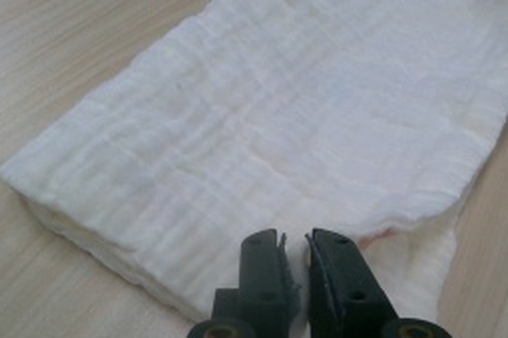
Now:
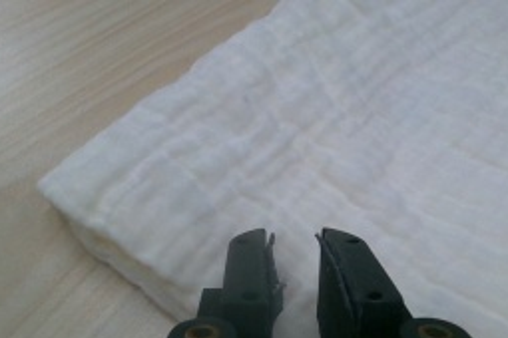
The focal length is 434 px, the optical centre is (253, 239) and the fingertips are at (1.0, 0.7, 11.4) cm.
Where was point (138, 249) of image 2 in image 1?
[85, 218]
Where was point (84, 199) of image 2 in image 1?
[37, 180]
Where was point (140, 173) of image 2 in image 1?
[85, 155]
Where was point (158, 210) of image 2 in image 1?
[101, 184]
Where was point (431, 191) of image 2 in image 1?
[349, 156]
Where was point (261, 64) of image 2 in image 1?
[194, 55]
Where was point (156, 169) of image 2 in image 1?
[99, 151]
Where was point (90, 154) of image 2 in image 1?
[43, 142]
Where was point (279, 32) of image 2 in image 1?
[210, 26]
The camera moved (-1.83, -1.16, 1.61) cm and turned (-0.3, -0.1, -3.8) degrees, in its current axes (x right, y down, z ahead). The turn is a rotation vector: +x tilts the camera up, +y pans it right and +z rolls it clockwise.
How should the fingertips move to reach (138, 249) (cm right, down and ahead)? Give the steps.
In image 1: (85, 218)
Lens distortion: small
Without the rotation = (85, 218) rotated by (0.3, 0.1, 3.8) degrees = (88, 205)
Parallax in x = 88 - 138 = -50 px
Pixels from centre = 88 - 253 = -165 px
Depth = (focal length * move right - pixels from centre * move ahead) / parallax = (434 * (-1.83) - (-165) * 1.61) / (-50) = (-794.22 - (-265.65)) / (-50) = -528.57 / (-50) = 10.6 cm
Right of the camera = (x - centre x) * depth / focal length = (138 - 253) * 10.6 / 434 = -2.8 cm
Down from the camera = (y - centre y) * depth / focal length = (249 - 239) * 10.6 / 434 = 0.2 cm
Offset = (right, down, depth) - fingertips = (-2.8, 0.2, 10.6) - (1.0, 0.7, 11.4) = (-3.8, -0.5, -0.8) cm
Would the fingertips close on that exact spot? maybe
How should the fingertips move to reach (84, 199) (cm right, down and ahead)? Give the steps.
In image 1: (37, 180)
Lens distortion: small
Without the rotation = (37, 180) rotated by (0.3, 0.1, 3.8) degrees = (42, 164)
Parallax in x = 42 - 84 = -42 px
Pixels from centre = 42 - 253 = -211 px
Depth = (focal length * move right - pixels from centre * move ahead) / parallax = (434 * (-1.83) - (-211) * 1.61) / (-42) = (-794.22 - (-339.71)) / (-42) = -454.51 / (-42) = 10.8 cm
Right of the camera = (x - centre x) * depth / focal length = (84 - 253) * 10.8 / 434 = -4.2 cm
Down from the camera = (y - centre y) * depth / focal length = (199 - 239) * 10.8 / 434 = -1.0 cm
Offset = (right, down, depth) - fingertips = (-4.2, -1.0, 10.8) - (1.0, 0.7, 11.4) = (-5.2, -1.7, -0.6) cm
Would the fingertips close on that exact spot? no
